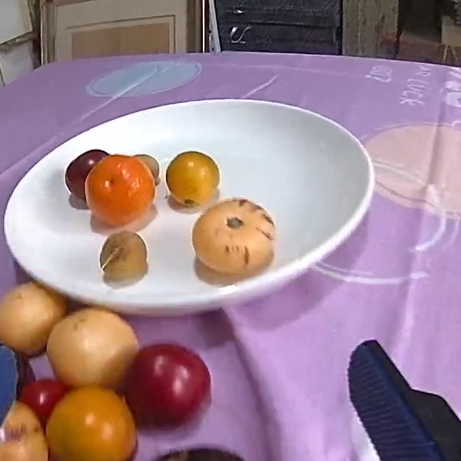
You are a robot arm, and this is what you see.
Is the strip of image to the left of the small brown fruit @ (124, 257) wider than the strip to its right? no
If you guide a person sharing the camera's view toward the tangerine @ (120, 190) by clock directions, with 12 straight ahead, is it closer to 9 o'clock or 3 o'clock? 9 o'clock
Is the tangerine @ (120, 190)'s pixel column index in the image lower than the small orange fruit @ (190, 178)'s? yes
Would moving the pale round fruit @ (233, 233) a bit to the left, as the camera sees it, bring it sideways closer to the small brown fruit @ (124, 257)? yes
